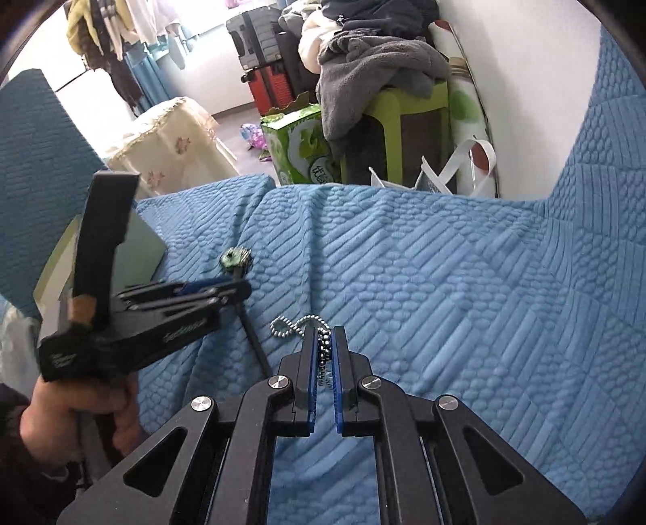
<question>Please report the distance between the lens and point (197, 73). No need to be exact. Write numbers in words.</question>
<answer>one hundred forty-eight centimetres</answer>
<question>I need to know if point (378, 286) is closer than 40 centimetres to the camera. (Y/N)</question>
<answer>Y</answer>
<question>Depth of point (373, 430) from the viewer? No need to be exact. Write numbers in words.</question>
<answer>seven centimetres</answer>
